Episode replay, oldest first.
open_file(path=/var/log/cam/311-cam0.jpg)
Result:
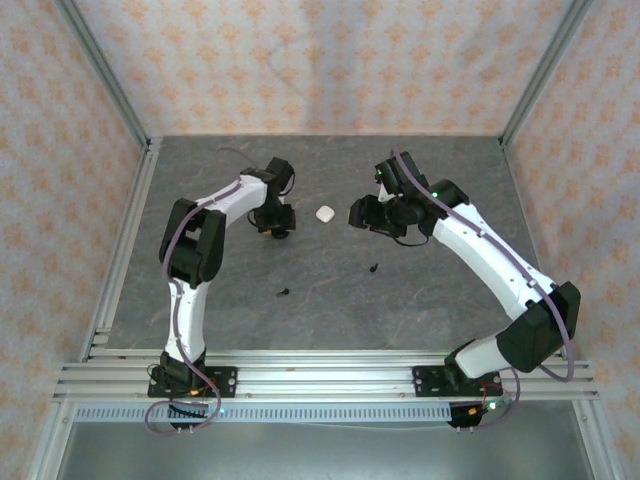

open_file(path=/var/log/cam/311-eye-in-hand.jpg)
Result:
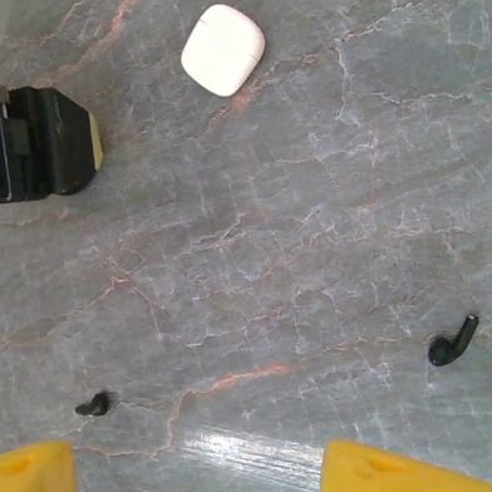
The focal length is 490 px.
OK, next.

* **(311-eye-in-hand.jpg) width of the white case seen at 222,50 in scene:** 44 millimeters
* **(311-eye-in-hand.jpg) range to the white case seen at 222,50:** 286 millimeters
